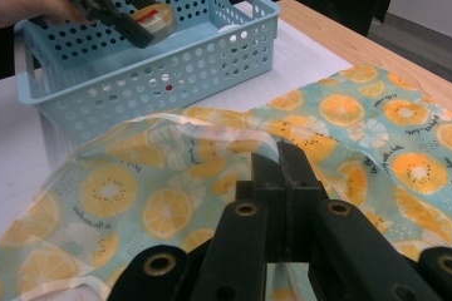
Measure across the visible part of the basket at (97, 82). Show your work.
Physical size ≈ 28.2 cm
Opposite edges: (17, 87), (273, 49)
Size in pixels = √((273 − 17)² + (87 − 49)²) = 259 px
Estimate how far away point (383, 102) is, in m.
0.32
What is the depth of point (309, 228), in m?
0.08
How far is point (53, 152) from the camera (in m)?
0.32
